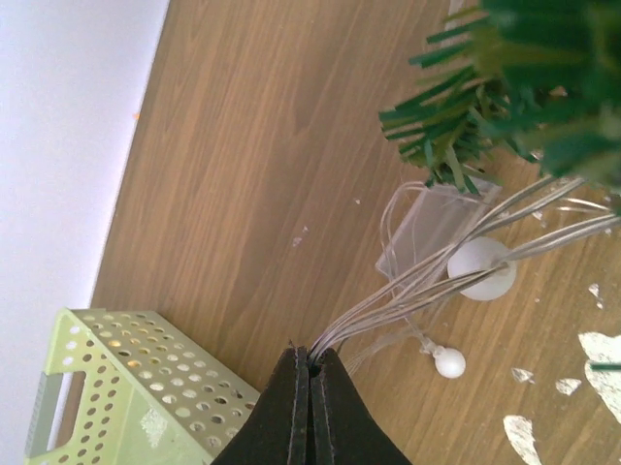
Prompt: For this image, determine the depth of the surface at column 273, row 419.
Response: ~6.0 cm

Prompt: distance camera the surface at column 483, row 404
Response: ~20.0 cm

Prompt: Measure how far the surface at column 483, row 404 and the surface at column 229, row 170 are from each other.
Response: ~25.1 cm

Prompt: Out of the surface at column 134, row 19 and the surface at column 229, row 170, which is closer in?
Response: The surface at column 229, row 170

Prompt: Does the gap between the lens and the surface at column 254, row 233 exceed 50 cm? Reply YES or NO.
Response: NO

